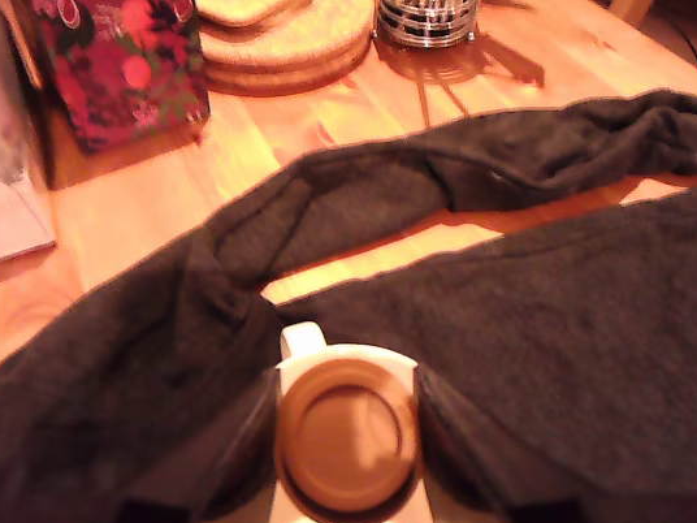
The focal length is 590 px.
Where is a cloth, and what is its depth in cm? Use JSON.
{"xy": [581, 331], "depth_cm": 30.4}
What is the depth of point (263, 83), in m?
0.450
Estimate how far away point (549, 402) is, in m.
0.277
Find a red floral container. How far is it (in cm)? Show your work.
Location: (116, 18)
Edges: (40, 44), (197, 21)
Apparent span = √((197 - 40)² + (44 - 21)²) = 159 px
Actual span ≈ 9.4 cm
Distance = focal length · actual span / apparent span = 590 · 9.4 / 159 = 34.9 cm
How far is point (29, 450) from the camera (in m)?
0.228
